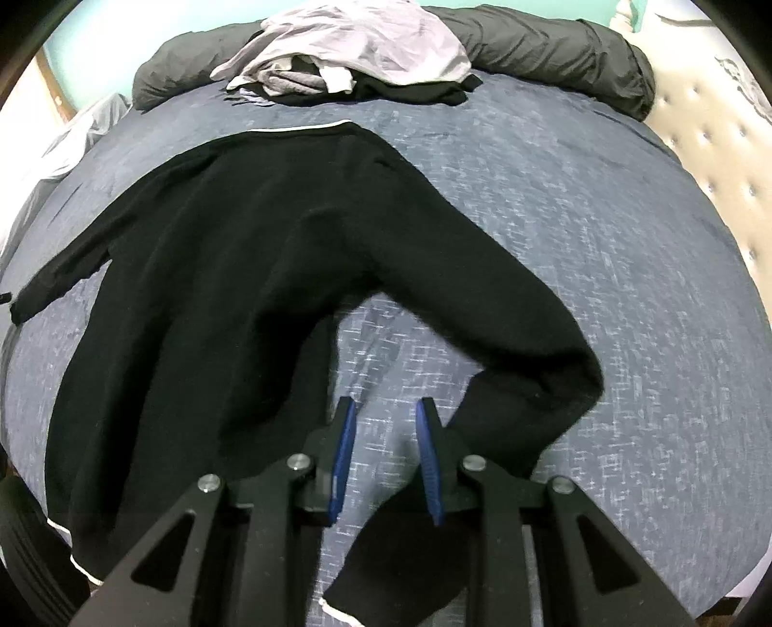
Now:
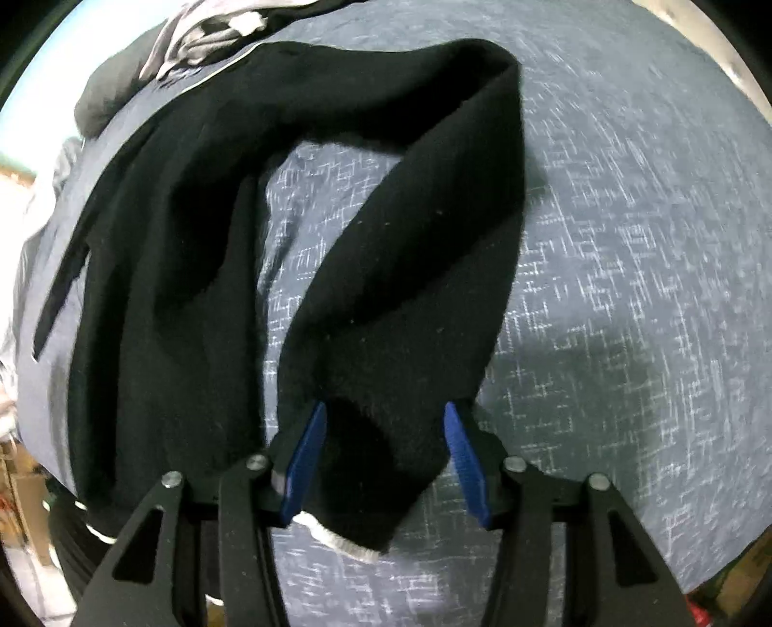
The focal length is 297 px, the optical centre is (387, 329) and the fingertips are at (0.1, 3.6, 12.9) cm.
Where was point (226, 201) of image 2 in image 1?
[301, 333]
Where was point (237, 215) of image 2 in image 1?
[311, 353]
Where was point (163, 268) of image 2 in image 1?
[235, 390]
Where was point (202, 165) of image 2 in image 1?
[295, 296]
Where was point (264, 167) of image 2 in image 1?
[339, 305]
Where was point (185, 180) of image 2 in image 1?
[275, 305]
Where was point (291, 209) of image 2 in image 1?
[365, 375]
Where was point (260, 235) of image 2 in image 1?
[330, 384]
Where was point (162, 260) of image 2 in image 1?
[235, 381]
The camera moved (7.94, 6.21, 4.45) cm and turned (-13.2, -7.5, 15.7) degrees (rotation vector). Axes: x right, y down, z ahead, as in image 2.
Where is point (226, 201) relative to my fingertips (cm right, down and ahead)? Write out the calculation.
In image 1: (301, 333)
Lens distortion: too large to triangulate
Depth by eye ≈ 18.4 cm
Right of the camera ≈ -12.1 cm
Down from the camera ≈ -9.6 cm
From the fingertips = (right, down, depth) - fingertips = (-12.1, -9.6, 18.4) - (0.1, 3.6, 12.9) = (-12.2, -13.2, 5.5) cm
Between the fingers? no
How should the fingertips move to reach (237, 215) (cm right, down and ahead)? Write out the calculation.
In image 1: (311, 353)
Lens distortion: too large to triangulate
Depth by eye ≈ 18.8 cm
Right of the camera ≈ -11.2 cm
Down from the camera ≈ -8.4 cm
From the fingertips = (right, down, depth) - fingertips = (-11.2, -8.4, 18.8) - (0.1, 3.6, 12.9) = (-11.3, -12.0, 5.9) cm
Between the fingers? no
